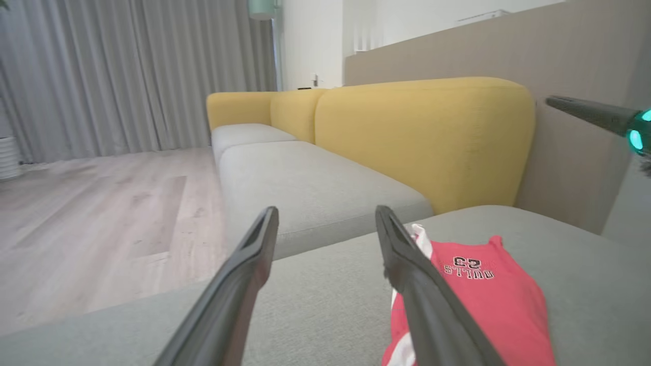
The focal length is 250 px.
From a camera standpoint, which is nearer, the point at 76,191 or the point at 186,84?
the point at 76,191

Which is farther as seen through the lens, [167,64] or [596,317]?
[167,64]

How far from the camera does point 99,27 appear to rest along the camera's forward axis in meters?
2.463

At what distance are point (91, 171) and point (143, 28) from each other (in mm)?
1685

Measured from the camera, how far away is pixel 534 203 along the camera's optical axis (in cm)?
80.2

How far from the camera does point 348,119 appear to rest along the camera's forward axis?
1225mm

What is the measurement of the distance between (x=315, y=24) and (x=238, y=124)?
3.843 ft

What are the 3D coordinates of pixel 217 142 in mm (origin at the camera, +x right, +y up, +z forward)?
(-807, 387, 1853)

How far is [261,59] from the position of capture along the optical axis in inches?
127.02

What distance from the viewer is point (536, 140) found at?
2.544 ft

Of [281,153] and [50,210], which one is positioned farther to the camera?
[50,210]

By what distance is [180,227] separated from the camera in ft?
4.126

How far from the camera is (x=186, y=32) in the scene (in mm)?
2803

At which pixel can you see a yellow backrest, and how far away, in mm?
(422, 137), 806 mm

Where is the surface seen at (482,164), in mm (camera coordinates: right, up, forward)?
(446, 83, 698)

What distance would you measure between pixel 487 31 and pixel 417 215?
72.9cm

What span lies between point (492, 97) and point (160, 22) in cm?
348.3

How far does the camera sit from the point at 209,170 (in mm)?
2199
